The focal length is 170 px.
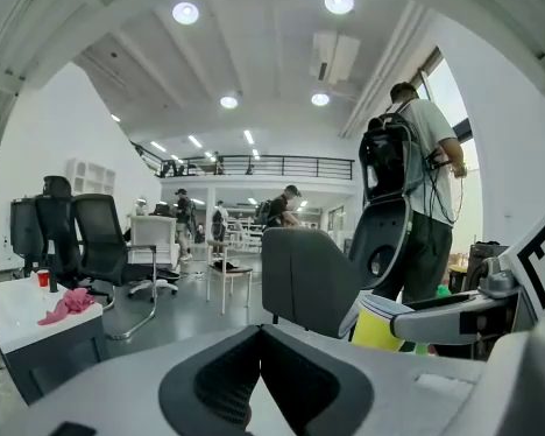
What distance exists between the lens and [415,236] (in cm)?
67.8

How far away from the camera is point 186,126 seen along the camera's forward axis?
604.3 cm

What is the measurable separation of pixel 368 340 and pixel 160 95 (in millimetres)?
7494

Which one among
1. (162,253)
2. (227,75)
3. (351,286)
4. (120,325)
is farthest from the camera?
(227,75)

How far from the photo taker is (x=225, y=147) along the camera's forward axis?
690.2cm

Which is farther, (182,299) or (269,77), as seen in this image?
(269,77)

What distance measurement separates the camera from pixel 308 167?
19.685ft

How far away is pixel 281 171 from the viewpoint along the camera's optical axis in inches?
240.89

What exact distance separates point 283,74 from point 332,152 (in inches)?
115.54

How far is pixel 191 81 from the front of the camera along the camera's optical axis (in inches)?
185.71

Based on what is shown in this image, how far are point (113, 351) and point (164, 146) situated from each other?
308.58 inches

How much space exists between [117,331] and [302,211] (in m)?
6.436

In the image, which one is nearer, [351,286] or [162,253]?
[351,286]

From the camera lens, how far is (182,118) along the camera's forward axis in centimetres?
585.5

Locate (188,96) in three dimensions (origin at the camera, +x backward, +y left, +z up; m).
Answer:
(-5.298, 2.905, 4.406)

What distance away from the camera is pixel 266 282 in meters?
0.737

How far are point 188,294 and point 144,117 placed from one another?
7.170 metres

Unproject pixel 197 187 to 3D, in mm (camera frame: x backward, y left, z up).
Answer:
(-5931, 2645, 1132)

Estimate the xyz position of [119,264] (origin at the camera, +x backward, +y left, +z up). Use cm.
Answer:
(-87.7, 98.1, -27.6)

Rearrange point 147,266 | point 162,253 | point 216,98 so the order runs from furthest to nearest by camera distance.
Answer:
1. point 216,98
2. point 162,253
3. point 147,266

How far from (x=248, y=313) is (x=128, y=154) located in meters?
4.280

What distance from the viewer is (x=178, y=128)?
19.835 ft

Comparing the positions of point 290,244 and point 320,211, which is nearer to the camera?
point 290,244
